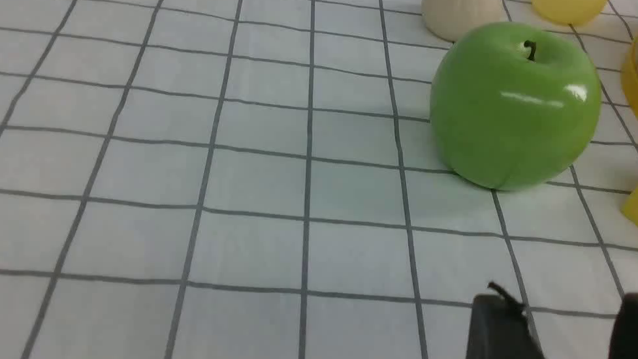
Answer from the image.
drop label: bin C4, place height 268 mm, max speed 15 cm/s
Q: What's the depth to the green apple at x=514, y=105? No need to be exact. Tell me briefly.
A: About 26 cm.
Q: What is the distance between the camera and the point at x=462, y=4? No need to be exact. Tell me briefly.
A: 38 cm.
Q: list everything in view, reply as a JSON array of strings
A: ["green apple", "cream rounded object, partly cut off", "yellow objects, partly cut off", "white surface with dark grid lines", "black gripper fingertips"]
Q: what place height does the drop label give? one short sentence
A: The label gives a place height of 268 mm.
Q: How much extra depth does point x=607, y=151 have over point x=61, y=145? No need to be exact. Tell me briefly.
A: I'd say 5 cm.
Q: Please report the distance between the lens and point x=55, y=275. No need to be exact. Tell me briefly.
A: I'd estimate 23 cm.
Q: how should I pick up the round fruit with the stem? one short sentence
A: Open wide and grip it gently around its sides, since it's round and smooth and could roll or slip.
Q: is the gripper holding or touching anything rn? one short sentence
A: No, the gripper doesn't appear to be holding or touching anything.
